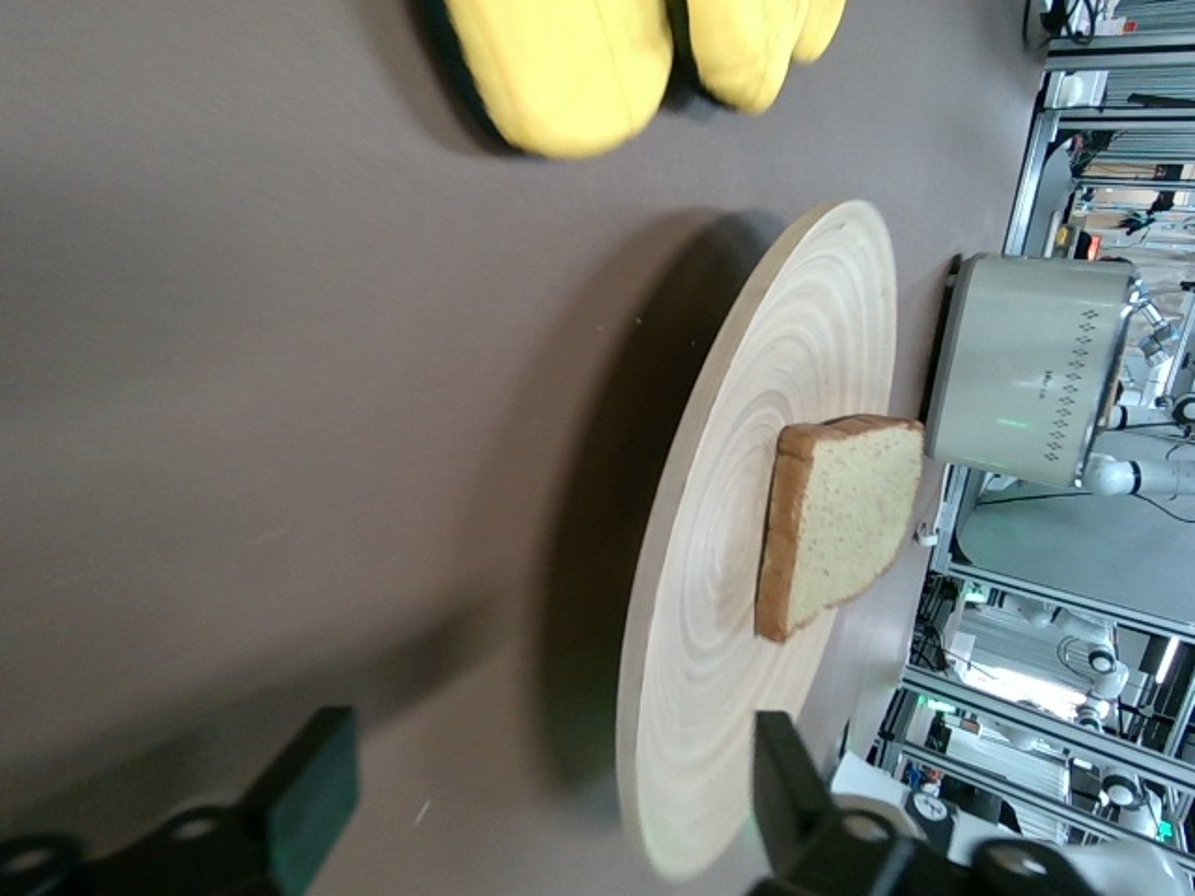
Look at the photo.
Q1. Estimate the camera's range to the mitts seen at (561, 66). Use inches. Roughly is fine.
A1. about 6 in

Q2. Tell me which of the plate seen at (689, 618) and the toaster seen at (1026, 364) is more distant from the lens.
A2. the toaster

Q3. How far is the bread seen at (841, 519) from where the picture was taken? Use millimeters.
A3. about 354 mm

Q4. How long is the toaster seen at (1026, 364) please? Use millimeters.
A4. about 252 mm

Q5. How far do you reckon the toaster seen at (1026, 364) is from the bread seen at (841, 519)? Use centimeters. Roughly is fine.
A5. about 60 cm

